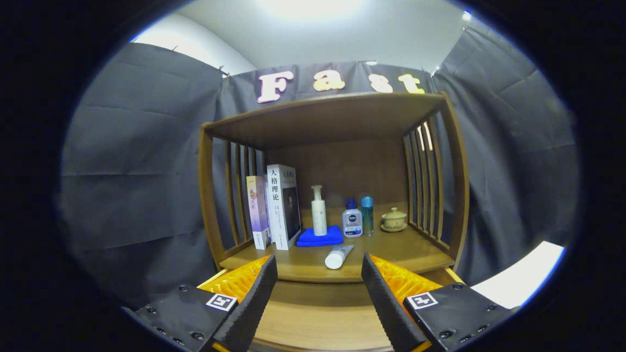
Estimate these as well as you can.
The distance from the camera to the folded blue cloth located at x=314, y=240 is 47.1 cm.
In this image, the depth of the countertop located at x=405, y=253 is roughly 33.6 cm.
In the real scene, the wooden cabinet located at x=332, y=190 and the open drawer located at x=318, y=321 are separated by 48.2 cm, point to point.
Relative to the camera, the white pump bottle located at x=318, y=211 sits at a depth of 53.5 cm.
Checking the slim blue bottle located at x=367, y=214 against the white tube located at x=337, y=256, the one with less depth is the white tube.
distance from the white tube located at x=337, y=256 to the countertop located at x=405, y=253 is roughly 16.9 cm
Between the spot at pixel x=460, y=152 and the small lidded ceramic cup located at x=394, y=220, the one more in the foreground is the spot at pixel x=460, y=152.
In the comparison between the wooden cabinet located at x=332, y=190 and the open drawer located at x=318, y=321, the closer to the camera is the open drawer.
